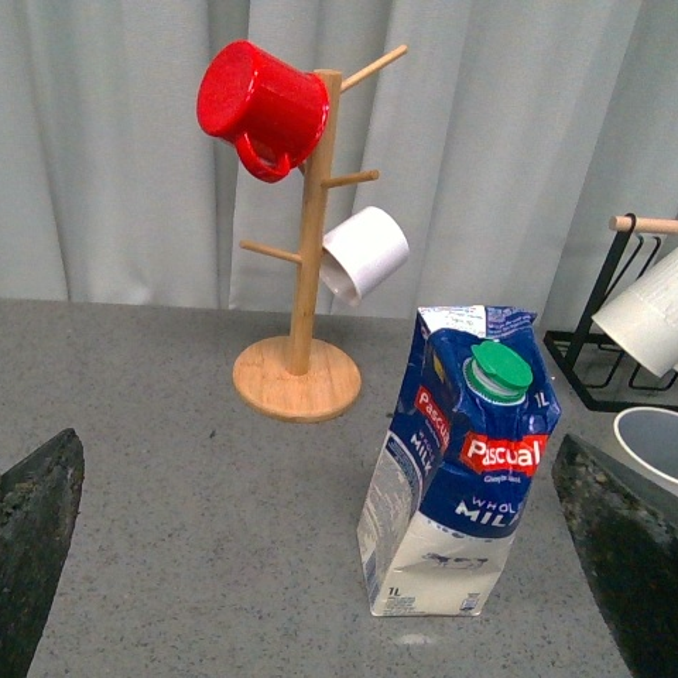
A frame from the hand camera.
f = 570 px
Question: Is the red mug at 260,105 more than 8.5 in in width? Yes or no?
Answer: No.

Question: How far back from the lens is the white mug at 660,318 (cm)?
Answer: 50.5

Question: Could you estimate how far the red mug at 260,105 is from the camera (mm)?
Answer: 372

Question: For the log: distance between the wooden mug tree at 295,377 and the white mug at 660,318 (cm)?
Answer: 33.7

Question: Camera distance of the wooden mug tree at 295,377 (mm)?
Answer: 571

